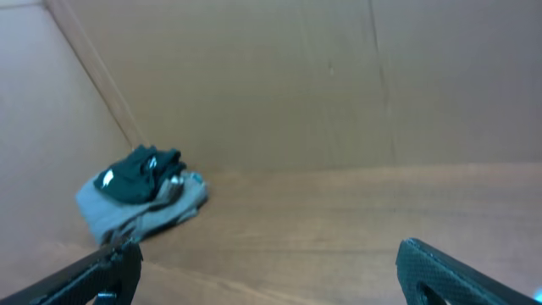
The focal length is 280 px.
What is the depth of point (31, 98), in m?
0.81
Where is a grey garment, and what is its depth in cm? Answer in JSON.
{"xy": [117, 219], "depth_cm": 62.2}
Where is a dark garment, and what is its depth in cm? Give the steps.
Position in the image: (130, 181)
Edges: (111, 196), (178, 151)
Size in pixels = √((178 - 111)² + (196 - 151)²) = 81 px
Real size ≈ 19.3 cm
Depth = focal length × real size / size in pixels = 280 × 19.3 / 81 = 66.7 cm
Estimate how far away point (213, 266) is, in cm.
50.5
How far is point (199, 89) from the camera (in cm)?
77.3
